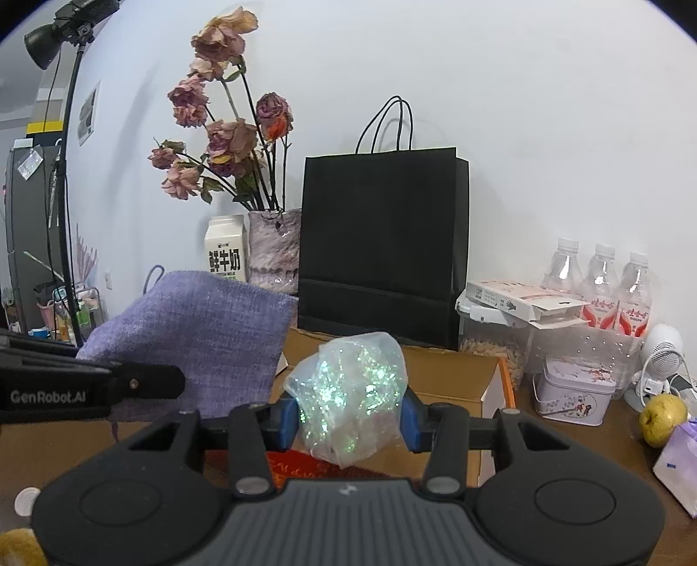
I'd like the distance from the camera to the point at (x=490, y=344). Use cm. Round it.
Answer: 41
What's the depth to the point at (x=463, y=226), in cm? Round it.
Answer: 41
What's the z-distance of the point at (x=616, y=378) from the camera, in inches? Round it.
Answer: 14
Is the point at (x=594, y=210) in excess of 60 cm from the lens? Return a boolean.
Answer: false
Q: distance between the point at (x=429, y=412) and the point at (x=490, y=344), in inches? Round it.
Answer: 14
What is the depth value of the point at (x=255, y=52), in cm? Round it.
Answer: 57
